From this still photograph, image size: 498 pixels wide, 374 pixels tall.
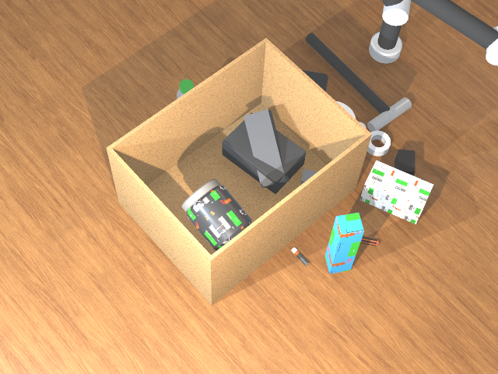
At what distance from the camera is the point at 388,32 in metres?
1.864

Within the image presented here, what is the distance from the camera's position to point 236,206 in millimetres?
1494

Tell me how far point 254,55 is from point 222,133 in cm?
21.7

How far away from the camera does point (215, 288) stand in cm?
158.3

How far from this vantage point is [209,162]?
70.73 inches

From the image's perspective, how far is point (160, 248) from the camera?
1.698 metres

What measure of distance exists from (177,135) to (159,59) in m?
0.299

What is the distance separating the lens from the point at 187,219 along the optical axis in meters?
1.730

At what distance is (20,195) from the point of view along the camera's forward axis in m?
1.747

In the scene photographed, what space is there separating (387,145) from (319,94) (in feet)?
0.829

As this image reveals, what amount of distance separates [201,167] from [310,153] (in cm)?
24.0

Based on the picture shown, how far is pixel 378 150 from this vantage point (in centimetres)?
180.5

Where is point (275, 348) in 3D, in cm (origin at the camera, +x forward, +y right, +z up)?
(160.7, 5.0, -31.0)

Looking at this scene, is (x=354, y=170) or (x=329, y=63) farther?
(x=329, y=63)

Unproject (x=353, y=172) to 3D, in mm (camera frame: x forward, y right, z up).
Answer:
(1682, 210, 29)

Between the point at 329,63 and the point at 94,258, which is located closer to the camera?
the point at 94,258

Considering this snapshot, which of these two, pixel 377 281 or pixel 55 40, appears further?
pixel 55 40
